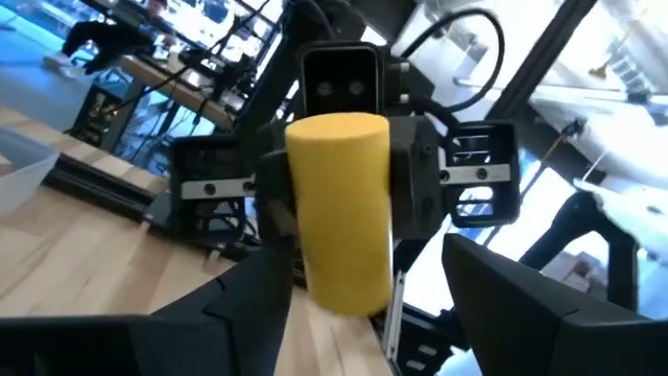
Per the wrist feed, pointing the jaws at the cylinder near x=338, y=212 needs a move up.
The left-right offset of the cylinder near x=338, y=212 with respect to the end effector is 0.01 m to the left.
